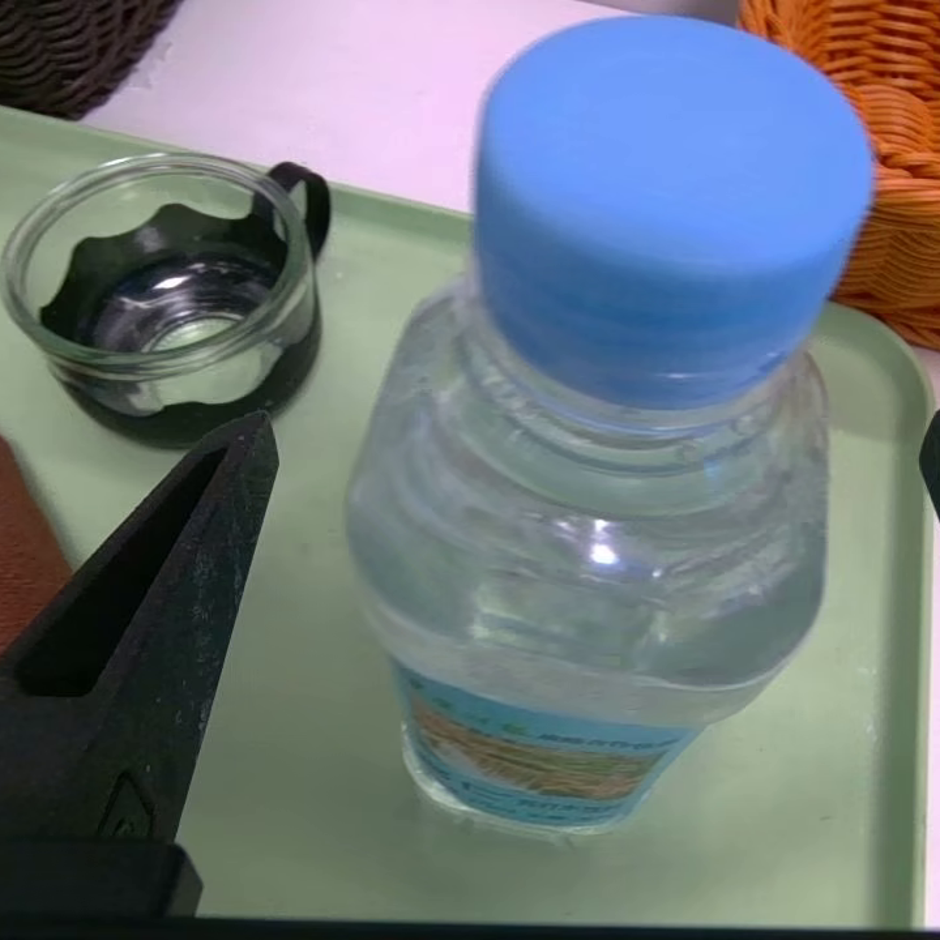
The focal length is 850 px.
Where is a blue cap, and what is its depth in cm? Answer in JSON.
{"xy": [666, 196], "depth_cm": 6.2}
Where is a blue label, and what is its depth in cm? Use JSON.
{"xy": [529, 750], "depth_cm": 12.5}
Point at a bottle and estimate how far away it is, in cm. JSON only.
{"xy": [594, 522], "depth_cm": 8.8}
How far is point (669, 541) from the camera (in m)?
0.090
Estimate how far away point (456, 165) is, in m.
0.323
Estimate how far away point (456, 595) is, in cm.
9.5
